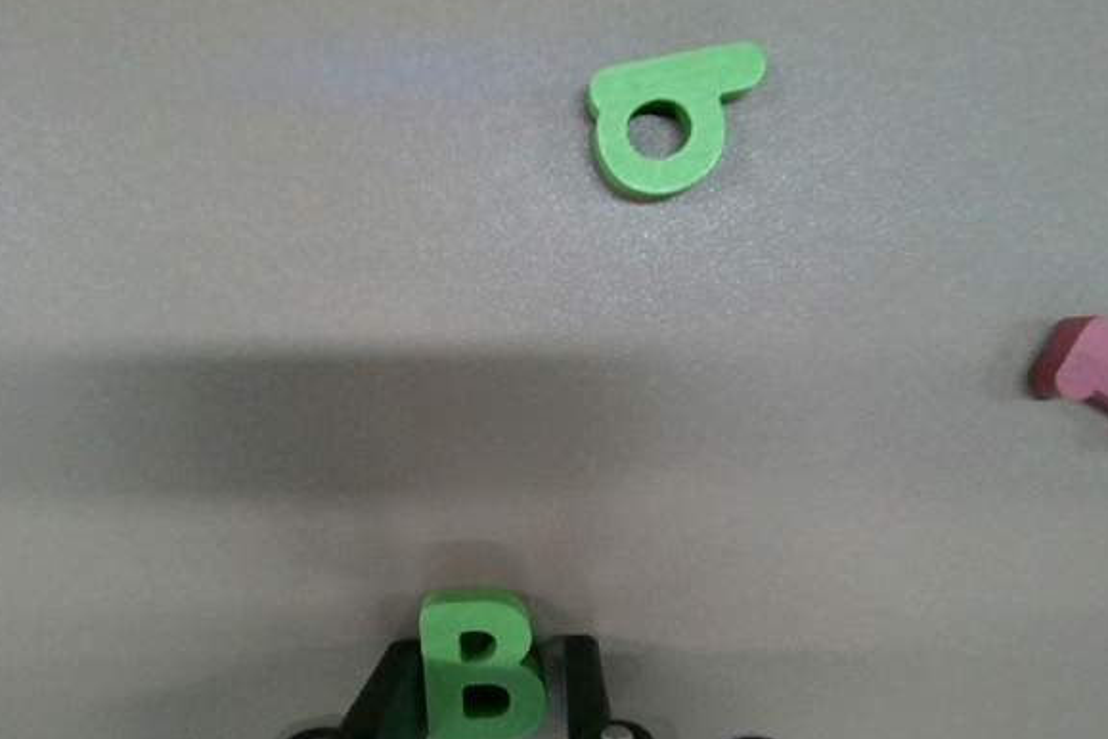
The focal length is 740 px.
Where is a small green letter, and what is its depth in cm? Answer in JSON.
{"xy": [475, 636], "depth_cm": 14.9}
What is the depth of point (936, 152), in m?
0.143
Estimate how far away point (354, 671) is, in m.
0.154
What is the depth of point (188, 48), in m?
0.137
